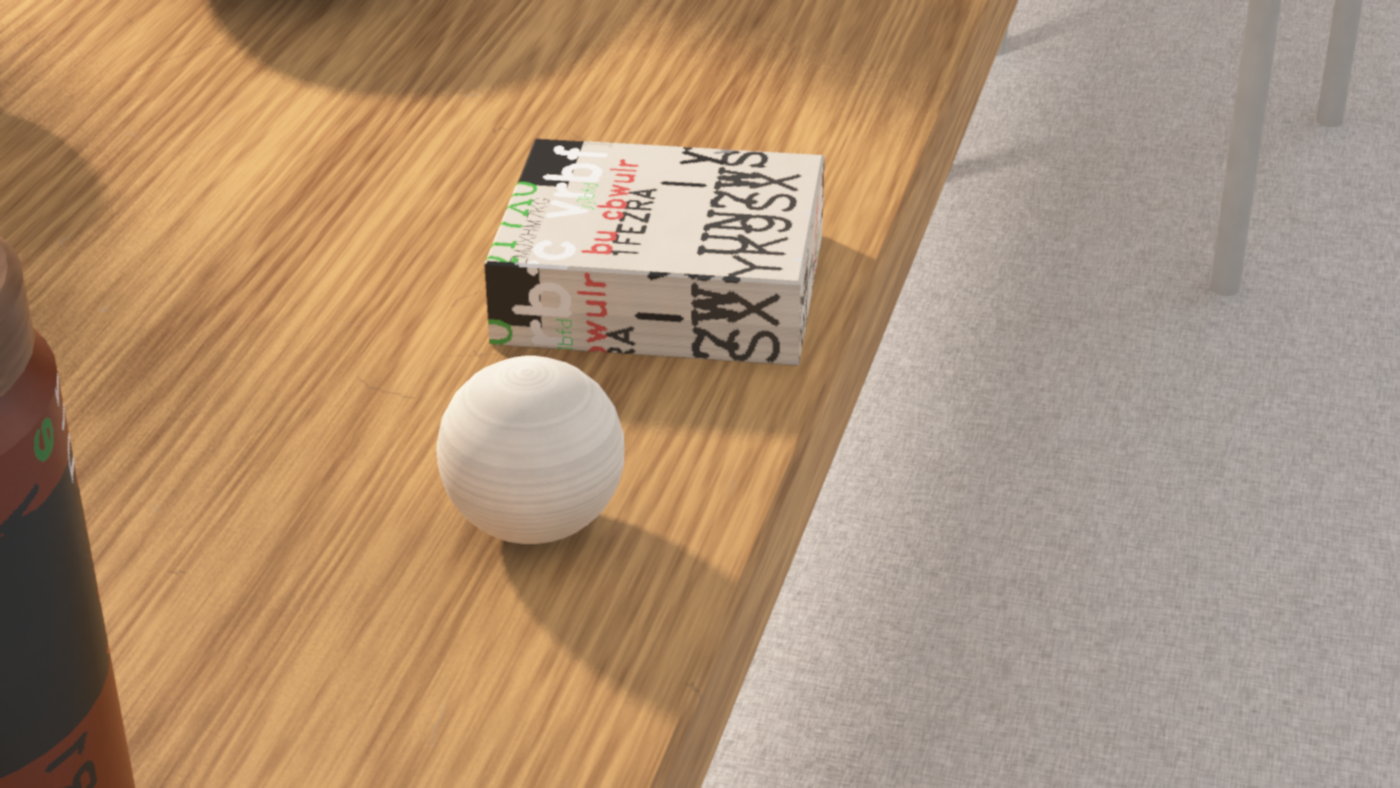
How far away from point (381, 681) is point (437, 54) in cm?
30.5

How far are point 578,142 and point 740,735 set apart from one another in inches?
44.13

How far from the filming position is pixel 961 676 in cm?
178.3

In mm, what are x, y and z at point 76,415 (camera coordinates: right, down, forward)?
(-156, 5, 593)

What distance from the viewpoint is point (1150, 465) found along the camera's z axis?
200.6 cm

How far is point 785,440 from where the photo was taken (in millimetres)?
582

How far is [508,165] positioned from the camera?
27.53 inches

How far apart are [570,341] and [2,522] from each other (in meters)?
0.267

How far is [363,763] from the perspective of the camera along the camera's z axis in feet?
1.600

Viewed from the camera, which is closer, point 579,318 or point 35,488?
point 35,488

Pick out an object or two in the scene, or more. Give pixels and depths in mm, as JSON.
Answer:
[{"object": "box", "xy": [658, 252], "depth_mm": 607}]

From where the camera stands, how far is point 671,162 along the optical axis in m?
0.647

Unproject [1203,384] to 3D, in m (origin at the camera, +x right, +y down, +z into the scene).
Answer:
(0.447, -0.008, 2.107)

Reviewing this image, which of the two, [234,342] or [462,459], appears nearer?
[462,459]

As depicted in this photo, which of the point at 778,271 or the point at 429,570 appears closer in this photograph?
the point at 429,570

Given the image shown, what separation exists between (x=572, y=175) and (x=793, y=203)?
0.061m

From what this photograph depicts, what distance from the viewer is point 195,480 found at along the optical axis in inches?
22.43

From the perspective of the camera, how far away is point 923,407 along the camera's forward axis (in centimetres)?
207.9
